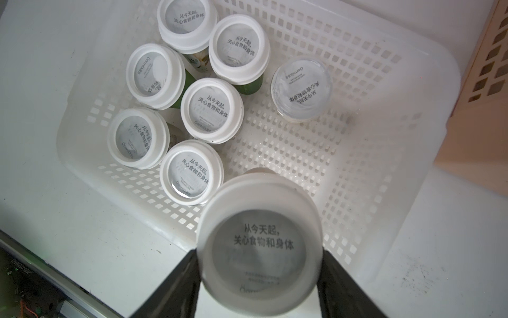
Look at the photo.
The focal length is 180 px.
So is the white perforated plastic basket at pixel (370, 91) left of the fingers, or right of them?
Right
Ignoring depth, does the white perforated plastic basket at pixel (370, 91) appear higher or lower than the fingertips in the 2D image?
Higher
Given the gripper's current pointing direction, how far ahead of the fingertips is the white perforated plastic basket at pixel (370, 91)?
17.3 centimetres
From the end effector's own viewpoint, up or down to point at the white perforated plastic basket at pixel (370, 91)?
Up
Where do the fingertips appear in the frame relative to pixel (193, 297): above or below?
Above
